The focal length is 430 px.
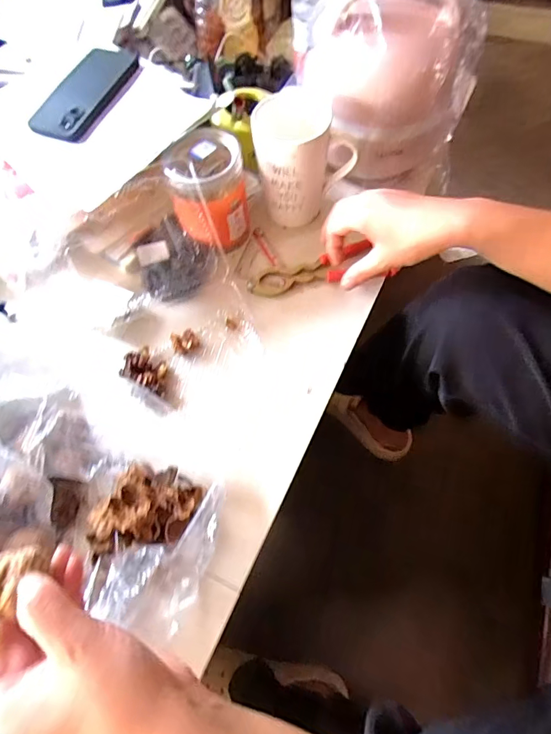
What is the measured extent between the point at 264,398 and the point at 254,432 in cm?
3.6

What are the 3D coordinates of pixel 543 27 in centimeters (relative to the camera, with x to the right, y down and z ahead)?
(83.3, -105.5, 132.7)

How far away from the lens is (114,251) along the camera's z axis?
0.50 m

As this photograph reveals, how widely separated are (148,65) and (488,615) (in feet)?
3.39

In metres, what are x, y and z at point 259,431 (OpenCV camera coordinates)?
(-0.016, 0.064, 0.424)

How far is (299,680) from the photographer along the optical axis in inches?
24.90

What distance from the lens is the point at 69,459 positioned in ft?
1.26

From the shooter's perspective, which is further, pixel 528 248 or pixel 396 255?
pixel 396 255

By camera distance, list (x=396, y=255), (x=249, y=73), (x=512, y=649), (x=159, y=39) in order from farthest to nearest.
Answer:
(x=512, y=649), (x=159, y=39), (x=249, y=73), (x=396, y=255)

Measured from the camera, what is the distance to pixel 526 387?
0.40 meters

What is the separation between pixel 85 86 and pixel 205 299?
0.31m

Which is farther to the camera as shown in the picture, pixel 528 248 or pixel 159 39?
pixel 159 39

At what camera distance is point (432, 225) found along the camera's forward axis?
0.37 m

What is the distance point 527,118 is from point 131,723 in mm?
1689

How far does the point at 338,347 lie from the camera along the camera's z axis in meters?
0.46

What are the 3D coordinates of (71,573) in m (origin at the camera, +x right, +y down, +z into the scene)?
(-0.127, 0.128, 0.265)

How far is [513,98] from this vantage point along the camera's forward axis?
1.31m

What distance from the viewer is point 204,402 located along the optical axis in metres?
0.44

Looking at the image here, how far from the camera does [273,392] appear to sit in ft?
1.43

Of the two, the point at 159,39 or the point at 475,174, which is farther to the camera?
the point at 475,174

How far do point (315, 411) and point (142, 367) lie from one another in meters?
0.18

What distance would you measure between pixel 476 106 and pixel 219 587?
1491mm

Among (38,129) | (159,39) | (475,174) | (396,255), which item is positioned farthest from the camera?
(475,174)
